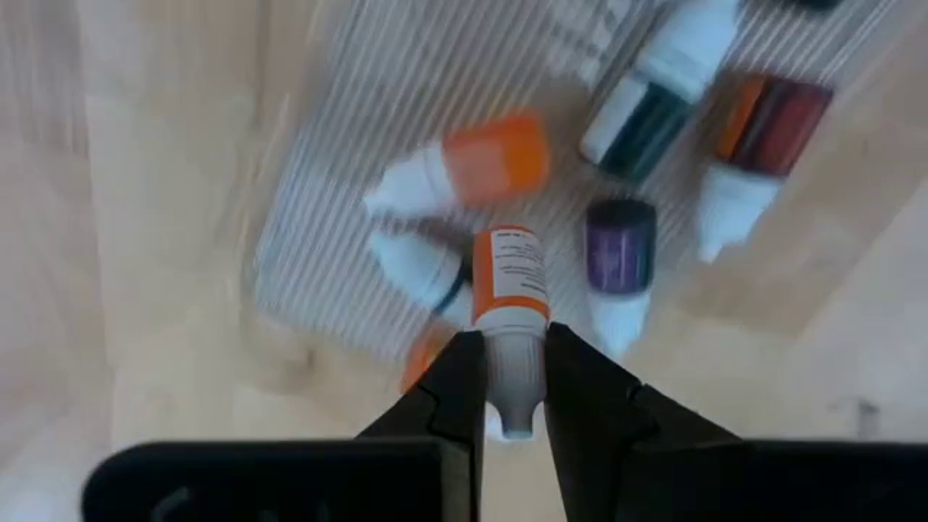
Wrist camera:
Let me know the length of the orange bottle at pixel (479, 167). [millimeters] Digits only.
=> 49
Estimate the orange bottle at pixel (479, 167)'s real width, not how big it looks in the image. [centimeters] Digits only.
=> 1.7
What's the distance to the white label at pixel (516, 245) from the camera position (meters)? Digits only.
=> 0.112
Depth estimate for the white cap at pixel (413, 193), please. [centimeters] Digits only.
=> 11.8
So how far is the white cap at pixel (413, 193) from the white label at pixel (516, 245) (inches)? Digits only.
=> 1.2
